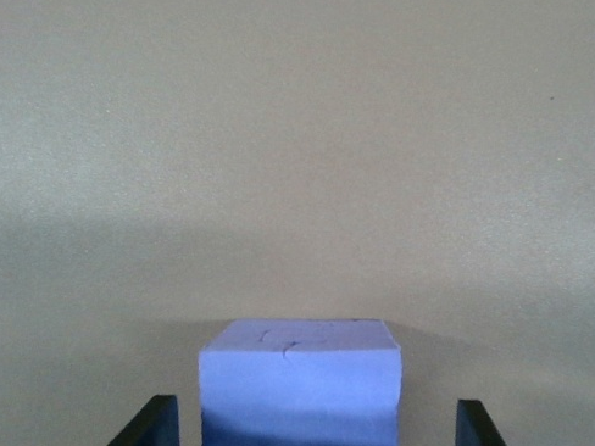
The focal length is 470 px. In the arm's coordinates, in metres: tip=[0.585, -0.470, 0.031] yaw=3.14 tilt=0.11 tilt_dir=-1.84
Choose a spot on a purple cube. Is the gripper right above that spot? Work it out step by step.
Purple cube: at (300, 423)
Going straight down, the gripper lands at: (318, 422)
Offset right in the picture ~ -0.004 m
Offset up in the picture ~ 0.008 m
Picture right, in the arm's axes = (cos(yaw), sin(yaw)) = (cos(3.14), sin(3.14)) = (-1.000, 0.002)
Picture up, in the arm's axes = (-sin(yaw), cos(yaw)) = (-0.002, -1.000)
Move = offset right * picture right + offset up * picture up = -0.004 * (-1.000, 0.002) + 0.008 * (-0.002, -1.000) = (0.004, -0.008) m
New position = tip + move = (0.585, -0.470) + (0.004, -0.008) = (0.589, -0.478) m
Length of the move = sqrt(0.004**2 + (-0.008)**2) = 0.009 m
Lined up (within 0.02 m)? 0.009 < 0.02, so yes
